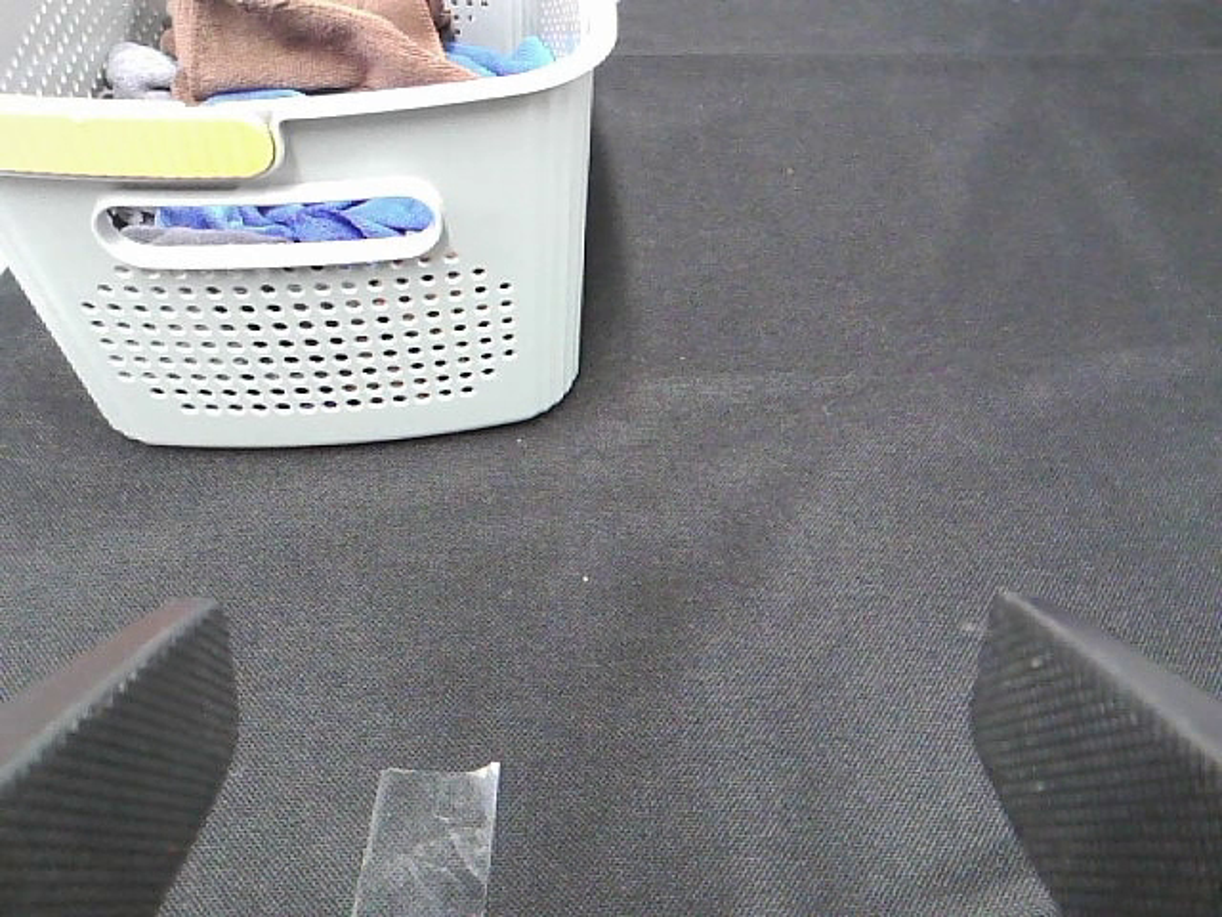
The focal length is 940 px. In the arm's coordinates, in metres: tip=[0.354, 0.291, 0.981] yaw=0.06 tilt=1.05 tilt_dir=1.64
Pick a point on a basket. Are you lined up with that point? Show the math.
Basket: pixel (327, 327)
Going straight down, the gripper lands: below the image
Gap right in the image ≈ -0.109 m
Gap up in the image ≈ 0.214 m
Image right, in the arm's axes = (cos(yaw), sin(yaw)) = (cos(0.06), sin(0.06)) = (0.998, 0.060)
Image up, in the arm's axes = (-sin(yaw), cos(yaw)) = (-0.060, 0.998)
Move = gap right × image right + gap up × image up = -0.109 × (0.998, 0.060) + 0.214 × (-0.060, 0.998) = (-0.122, 0.207) m
Goal = tip + move = (0.354, 0.291) + (-0.122, 0.207) = (0.232, 0.498) m
Length of the move = √((-0.122)² + 0.207²) = 0.240 m
Lined up (within 0.02 m)? 0.240 ≥ 0.02, so no
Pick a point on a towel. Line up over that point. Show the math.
Towel: pixel (316, 44)
Going straight down, the gripper lands: below the image
Gap right in the image ≈ -0.138 m
Gap up in the image ≈ 0.372 m
Image right, in the arm's axes = (cos(yaw), sin(yaw)) = (cos(0.06), sin(0.06)) = (0.998, 0.060)
Image up, in the arm's axes = (-sin(yaw), cos(yaw)) = (-0.060, 0.998)
Move = gap right × image right + gap up × image up = -0.138 × (0.998, 0.060) + 0.372 × (-0.060, 0.998) = (-0.160, 0.363) m
Goal = tip + move = (0.354, 0.291) + (-0.160, 0.363) = (0.194, 0.654) m
Length of the move = √((-0.160)² + 0.363²) = 0.397 m
Lined up before the move (within 0.02 m)? 0.397 ≥ 0.02, so no
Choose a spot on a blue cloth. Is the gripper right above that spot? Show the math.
Blue cloth: pixel (287, 218)
Going straight down, the gripper lands: below the image
Gap right in the image ≈ -0.140 m
Gap up in the image ≈ 0.282 m
Image right, in the arm's axes = (cos(yaw), sin(yaw)) = (cos(0.06), sin(0.06)) = (0.998, 0.060)
Image up, in the arm's axes = (-sin(yaw), cos(yaw)) = (-0.060, 0.998)
Move = gap right × image right + gap up × image up = -0.140 × (0.998, 0.060) + 0.282 × (-0.060, 0.998) = (-0.157, 0.273) m
Goal = tip + move = (0.354, 0.291) + (-0.157, 0.273) = (0.197, 0.564) m
Length of the move = √((-0.157)² + 0.273²) = 0.315 m
Lined up (within 0.02 m)? 0.315 ≥ 0.02, so no
